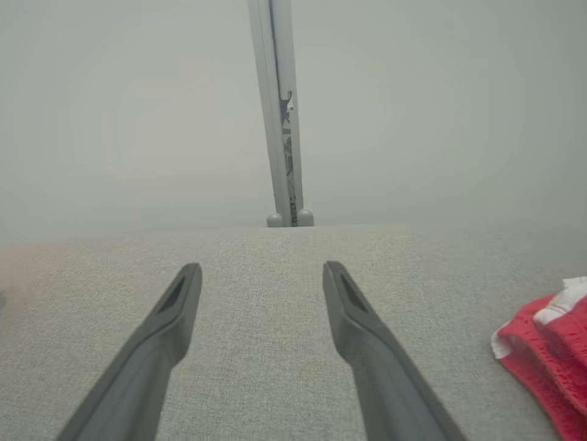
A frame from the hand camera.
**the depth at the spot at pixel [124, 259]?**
around 38.5 centimetres

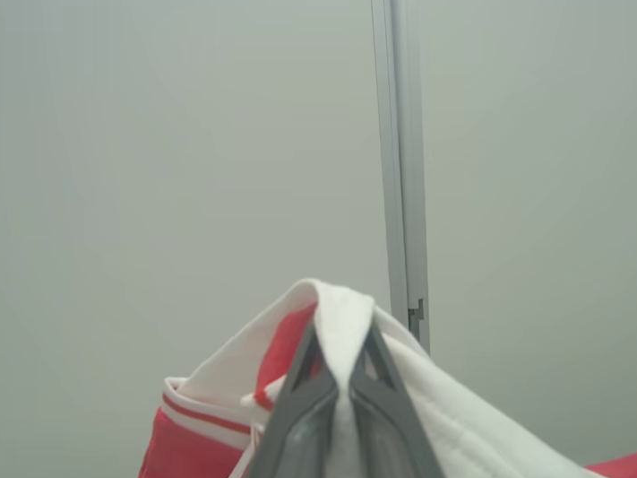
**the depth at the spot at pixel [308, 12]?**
around 59.7 centimetres

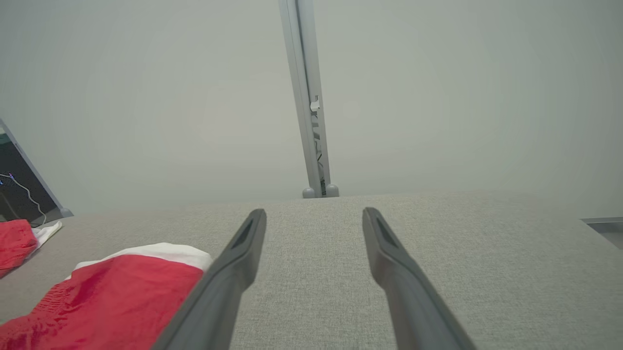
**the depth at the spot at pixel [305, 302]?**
around 23.9 centimetres

